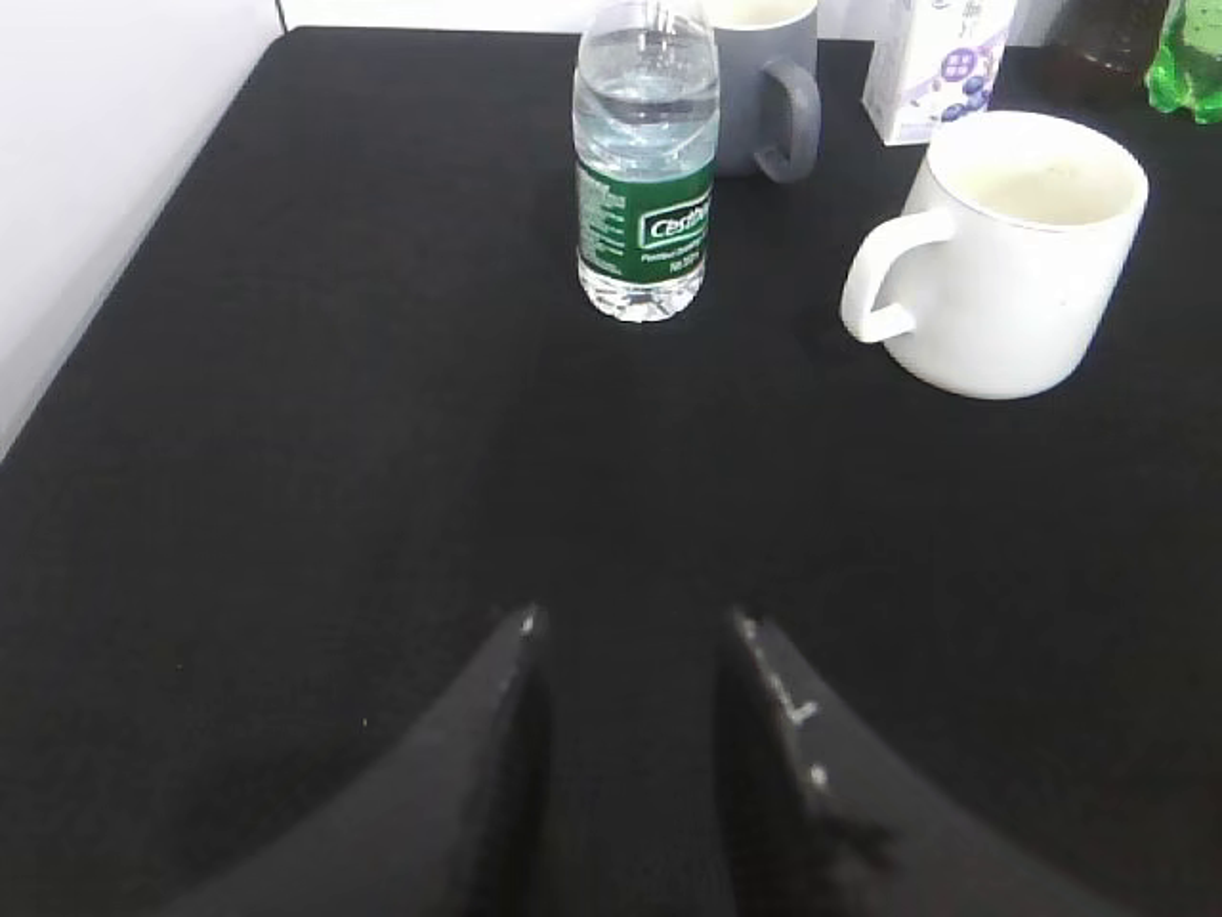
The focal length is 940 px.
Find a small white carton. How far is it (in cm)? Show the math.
Pixel: (936, 69)
Opposite edges: (873, 53), (993, 83)
Span in the image = √((993 - 873)² + (83 - 53)²) = 124 px
True span ≈ 6.6 cm
Distance = focal length × true span / span in the image = 940 × 6.6 / 124 = 50.0 cm
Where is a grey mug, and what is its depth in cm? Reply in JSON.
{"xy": [768, 85], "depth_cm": 45.9}
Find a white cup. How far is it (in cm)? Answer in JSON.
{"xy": [1003, 249], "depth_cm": 35.2}
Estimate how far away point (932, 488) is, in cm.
36.0
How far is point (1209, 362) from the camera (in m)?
0.41
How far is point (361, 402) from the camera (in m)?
0.39
